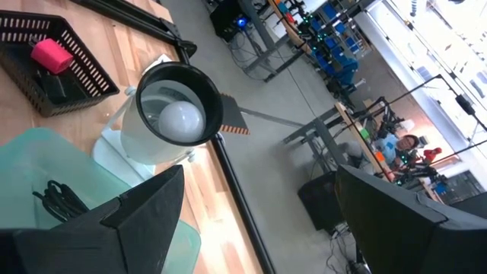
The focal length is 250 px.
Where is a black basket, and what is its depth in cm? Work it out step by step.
Pixel: (88, 86)
Endpoints: (17, 84), (77, 37)
Size in the image = sqrt((77 - 17)^2 + (84 - 37)^2) = 76 px
Real size ≈ 11.9 cm
Distance = focal length * real size / size in the image = 250 * 11.9 / 76 = 39.1 cm
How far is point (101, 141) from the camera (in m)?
0.38
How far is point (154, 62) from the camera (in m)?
0.59
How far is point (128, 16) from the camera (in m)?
0.60
